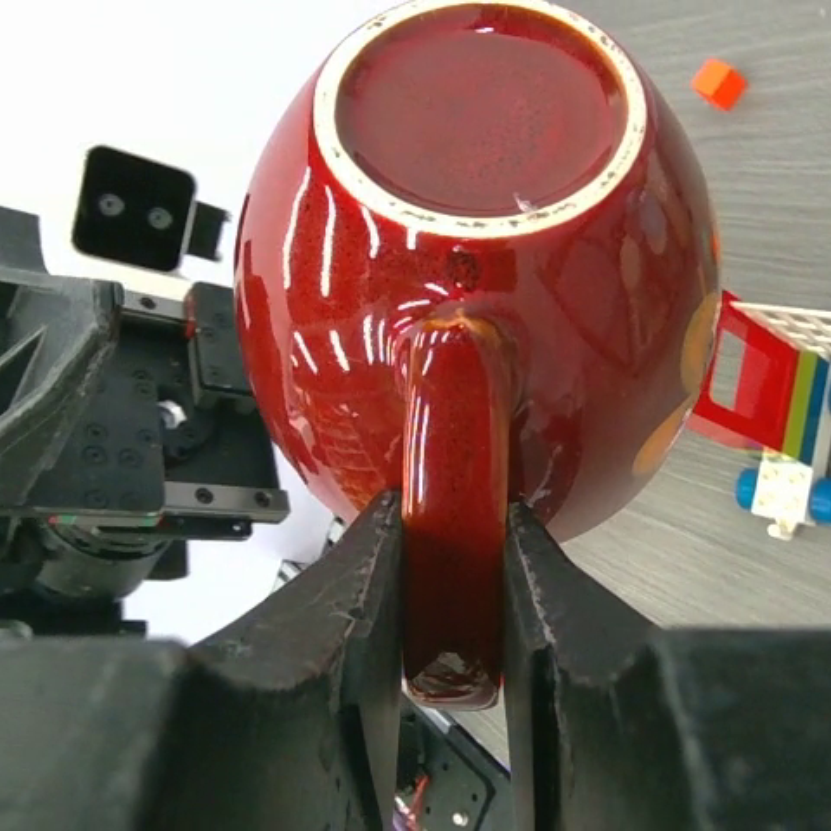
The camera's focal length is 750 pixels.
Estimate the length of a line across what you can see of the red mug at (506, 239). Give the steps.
Physical size ≈ 10.0 cm
Edge pixels: (324, 501), (632, 61)
Size in the image = √((632 - 324)² + (501 - 61)²) = 537 px
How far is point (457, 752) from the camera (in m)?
0.611
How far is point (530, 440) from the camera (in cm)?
12.8
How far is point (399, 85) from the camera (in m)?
0.126
